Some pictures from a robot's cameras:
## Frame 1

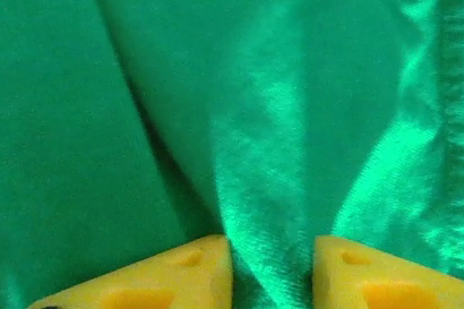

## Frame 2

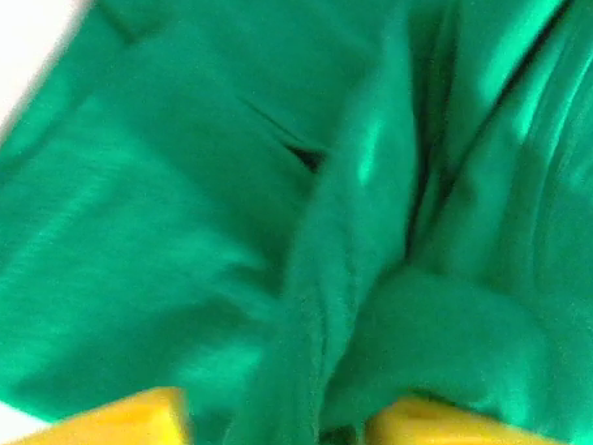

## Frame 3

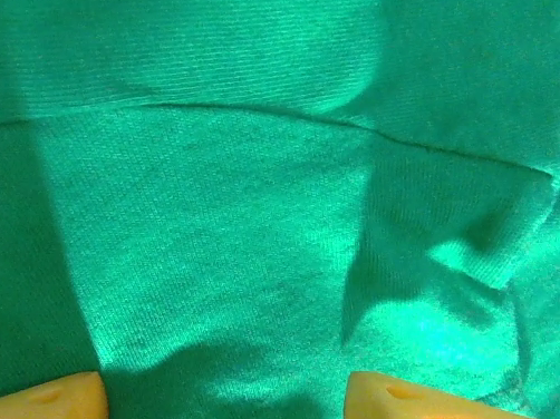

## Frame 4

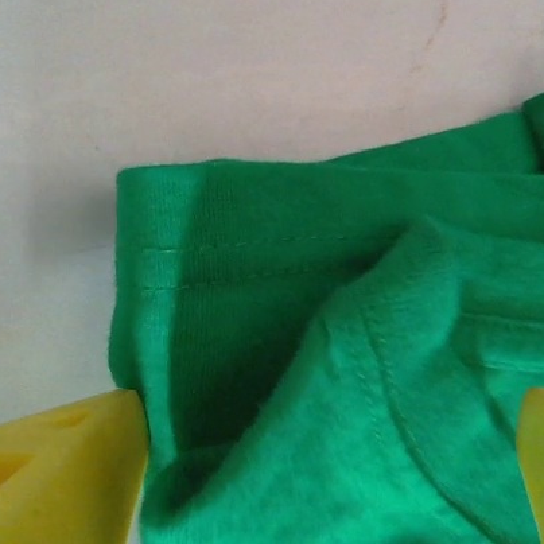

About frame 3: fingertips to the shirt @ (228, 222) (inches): 1.5
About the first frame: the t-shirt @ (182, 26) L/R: left
